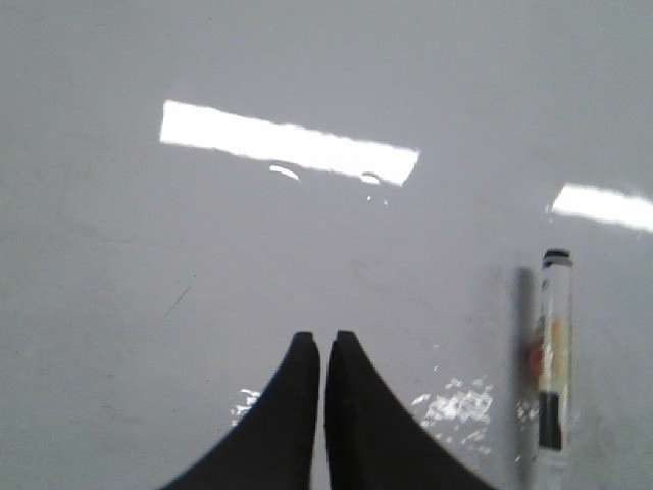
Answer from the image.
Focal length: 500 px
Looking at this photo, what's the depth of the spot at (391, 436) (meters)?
0.073 m.

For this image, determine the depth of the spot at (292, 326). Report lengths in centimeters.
Roughly 23.8 cm from the viewpoint.

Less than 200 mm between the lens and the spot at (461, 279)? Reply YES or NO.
NO

